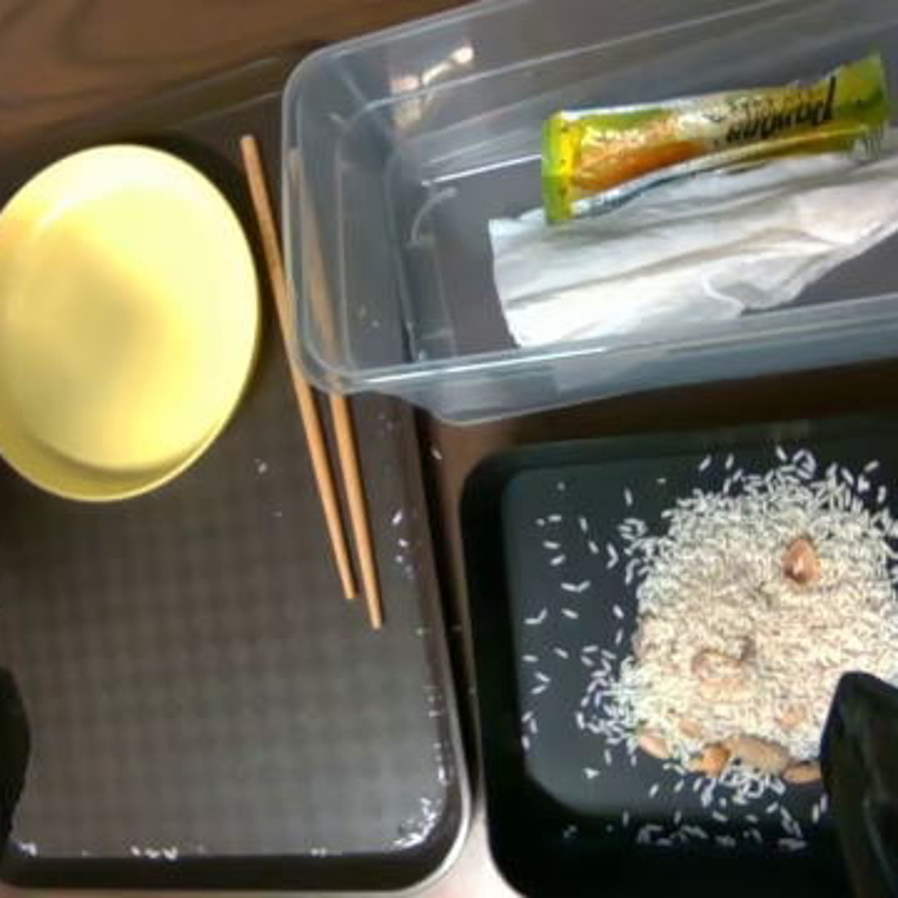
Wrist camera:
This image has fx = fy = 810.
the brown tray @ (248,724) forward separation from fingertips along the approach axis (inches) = 9
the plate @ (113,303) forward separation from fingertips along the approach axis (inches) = 14
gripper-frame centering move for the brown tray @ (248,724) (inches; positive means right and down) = (-3, 9)
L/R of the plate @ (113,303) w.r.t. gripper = left
